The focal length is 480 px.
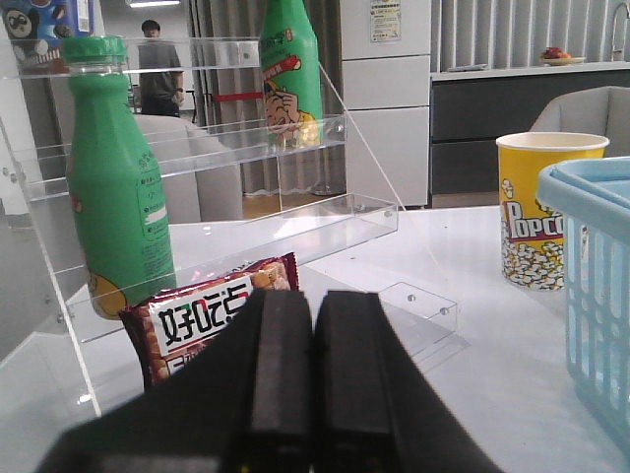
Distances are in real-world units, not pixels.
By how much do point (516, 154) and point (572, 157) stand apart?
0.185 ft

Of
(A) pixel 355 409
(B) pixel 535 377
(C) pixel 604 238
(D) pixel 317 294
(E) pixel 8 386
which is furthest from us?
(D) pixel 317 294

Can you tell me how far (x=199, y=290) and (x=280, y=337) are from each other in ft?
0.905

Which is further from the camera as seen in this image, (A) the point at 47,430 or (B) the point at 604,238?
(A) the point at 47,430

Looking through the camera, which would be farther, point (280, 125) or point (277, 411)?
point (280, 125)

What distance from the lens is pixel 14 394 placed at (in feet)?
1.501

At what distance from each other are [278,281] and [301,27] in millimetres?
275

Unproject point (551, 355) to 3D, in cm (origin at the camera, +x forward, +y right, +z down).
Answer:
(46.7, 22.6, 13.5)

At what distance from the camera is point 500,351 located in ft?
1.569

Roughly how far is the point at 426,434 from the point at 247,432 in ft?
0.085

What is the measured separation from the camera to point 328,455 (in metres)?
0.071

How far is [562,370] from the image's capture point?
0.444 meters

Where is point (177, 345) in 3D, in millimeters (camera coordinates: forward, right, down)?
(341, -97, 92)

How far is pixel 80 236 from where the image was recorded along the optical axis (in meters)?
0.365

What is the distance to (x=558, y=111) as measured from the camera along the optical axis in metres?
1.629

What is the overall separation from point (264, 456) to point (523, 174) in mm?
548

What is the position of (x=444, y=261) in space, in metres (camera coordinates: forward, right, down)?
(0.702, 0.187, 0.068)

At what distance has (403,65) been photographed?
3.286 metres

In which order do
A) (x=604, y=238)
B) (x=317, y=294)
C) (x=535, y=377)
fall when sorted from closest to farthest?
1. (x=604, y=238)
2. (x=535, y=377)
3. (x=317, y=294)

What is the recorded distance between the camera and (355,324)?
9.8cm

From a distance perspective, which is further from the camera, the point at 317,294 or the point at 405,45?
the point at 405,45

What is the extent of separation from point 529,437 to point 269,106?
391mm

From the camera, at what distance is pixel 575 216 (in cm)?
32.4
